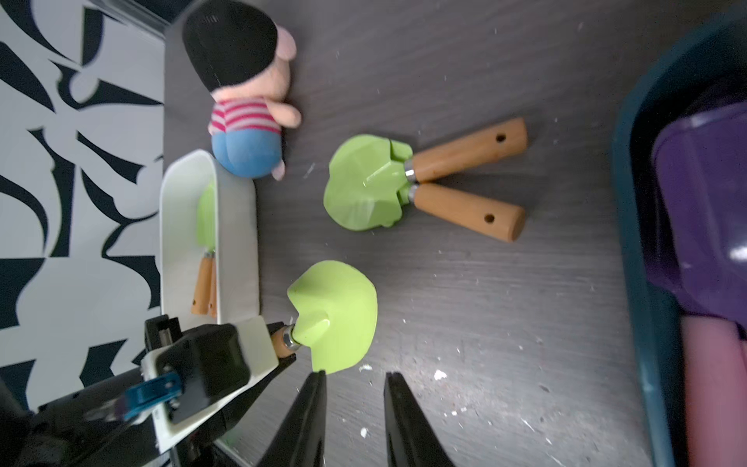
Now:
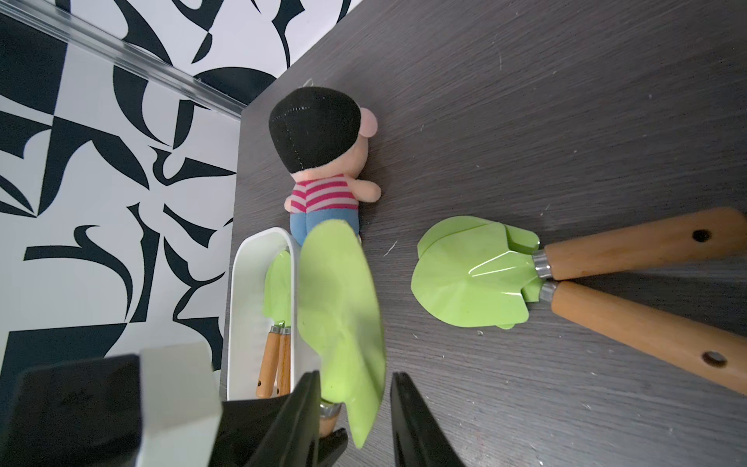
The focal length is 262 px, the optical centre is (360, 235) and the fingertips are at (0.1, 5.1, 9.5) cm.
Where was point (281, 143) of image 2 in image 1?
[196, 56]
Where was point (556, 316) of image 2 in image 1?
[420, 212]
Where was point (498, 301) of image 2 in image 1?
[383, 204]
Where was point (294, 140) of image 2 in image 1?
[209, 55]
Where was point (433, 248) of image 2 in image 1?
[340, 165]
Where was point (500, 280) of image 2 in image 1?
[383, 186]
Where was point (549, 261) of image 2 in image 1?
[414, 166]
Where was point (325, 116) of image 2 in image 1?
[239, 30]
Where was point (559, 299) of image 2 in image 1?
[418, 196]
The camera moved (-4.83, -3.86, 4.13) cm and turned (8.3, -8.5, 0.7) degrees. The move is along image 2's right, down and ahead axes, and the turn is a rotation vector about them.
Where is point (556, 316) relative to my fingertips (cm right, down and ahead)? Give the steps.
Same point in image 1: (420, 212)
Lens distortion: small
With the camera's turn undone = (420, 212) rotated by (-8.3, 8.5, -0.7) degrees = (462, 249)
Parallax in x = 462 - 556 = -94 px
Pixels from centre = 462 - 360 = 102 px
Depth = (focal length × move right - pixels from centre × move ahead) / parallax = (262 × (-4.83) - 102 × 4.13) / (-94) = (-1265.46 - 421.26) / (-94) = -1686.72 / (-94) = 17.9 cm
Right of the camera ≈ 13.4 cm
Down from the camera ≈ 5.2 cm
From the fingertips = (right, down, depth) - fingertips = (13.4, 5.2, 17.9) - (0.1, 5.1, 9.5) = (13.3, 0.1, 8.4) cm
Between the fingers? no
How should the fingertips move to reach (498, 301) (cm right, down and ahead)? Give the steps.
Same point in image 1: (383, 204)
Lens distortion: small
With the camera's turn undone = (383, 204) rotated by (-8.3, 8.5, -0.7) degrees = (423, 241)
Parallax in x = 423 - 498 = -75 px
Pixels from centre = 423 - 360 = 63 px
Depth = (focal length × move right - pixels from centre × move ahead) / parallax = (262 × (-4.83) - 63 × 4.13) / (-75) = (-1265.46 - 260.19) / (-75) = -1525.65 / (-75) = 20.3 cm
Right of the camera ≈ 10.7 cm
Down from the camera ≈ 4.8 cm
From the fingertips = (right, down, depth) - fingertips = (10.7, 4.8, 20.3) - (0.1, 5.1, 9.5) = (10.6, -0.3, 10.8) cm
Between the fingers? no
